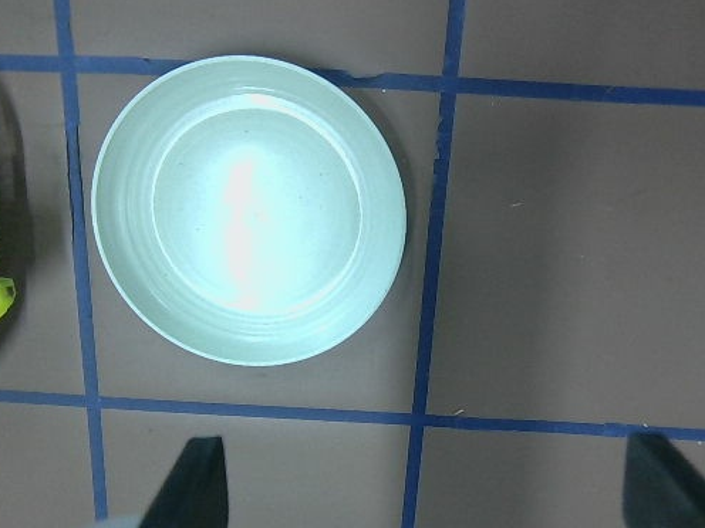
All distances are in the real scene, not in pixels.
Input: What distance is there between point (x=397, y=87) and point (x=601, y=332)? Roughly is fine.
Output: 9 in
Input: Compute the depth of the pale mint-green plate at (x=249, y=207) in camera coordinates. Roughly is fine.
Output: 17 in
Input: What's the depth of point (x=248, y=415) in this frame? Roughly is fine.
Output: 19 in
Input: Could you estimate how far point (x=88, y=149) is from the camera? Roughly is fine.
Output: 17 in
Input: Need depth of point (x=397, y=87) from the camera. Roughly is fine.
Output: 16 in
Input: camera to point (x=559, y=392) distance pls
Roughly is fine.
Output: 18 in
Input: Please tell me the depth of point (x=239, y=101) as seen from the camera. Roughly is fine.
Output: 16 in
